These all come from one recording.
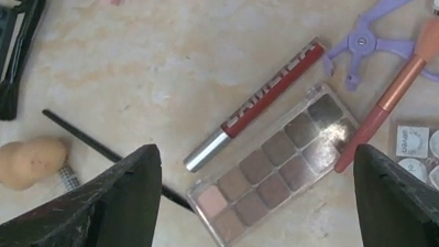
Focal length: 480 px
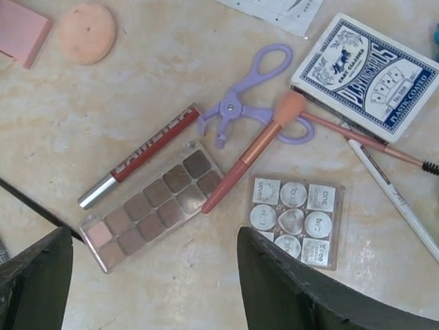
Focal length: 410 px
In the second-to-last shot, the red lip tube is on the right.
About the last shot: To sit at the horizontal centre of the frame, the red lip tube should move right.
